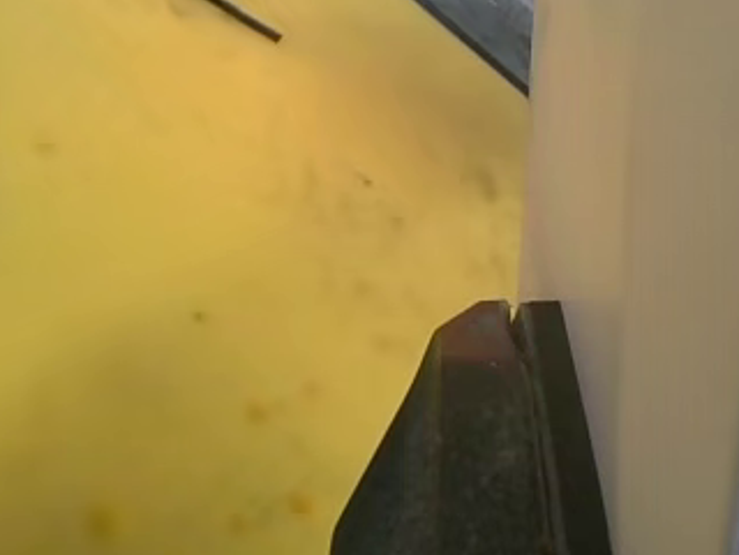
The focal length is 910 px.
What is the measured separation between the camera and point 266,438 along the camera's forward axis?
0.21 metres

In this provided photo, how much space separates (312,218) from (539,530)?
0.22 m

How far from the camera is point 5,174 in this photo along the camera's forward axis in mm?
226

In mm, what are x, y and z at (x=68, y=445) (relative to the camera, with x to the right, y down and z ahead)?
(-57, 32, 183)

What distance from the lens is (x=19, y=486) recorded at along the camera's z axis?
6.78 inches

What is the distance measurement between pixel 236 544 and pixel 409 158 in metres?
0.18

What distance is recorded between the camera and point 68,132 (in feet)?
0.81

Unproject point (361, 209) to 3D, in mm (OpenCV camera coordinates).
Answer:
(-2, -22, 294)

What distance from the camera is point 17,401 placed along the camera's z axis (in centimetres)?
18.5

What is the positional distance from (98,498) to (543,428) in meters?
0.13

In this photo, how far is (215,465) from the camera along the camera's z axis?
0.647ft

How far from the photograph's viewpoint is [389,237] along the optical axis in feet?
0.96

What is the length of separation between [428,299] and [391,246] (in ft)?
0.07

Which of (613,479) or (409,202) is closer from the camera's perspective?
(613,479)

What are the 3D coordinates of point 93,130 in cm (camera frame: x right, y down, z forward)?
(-7.4, -4.0, 25.4)

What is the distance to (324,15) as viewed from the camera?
379 mm

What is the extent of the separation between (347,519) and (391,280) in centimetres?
21.0

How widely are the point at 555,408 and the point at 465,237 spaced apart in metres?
0.25

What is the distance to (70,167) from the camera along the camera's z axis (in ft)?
0.78
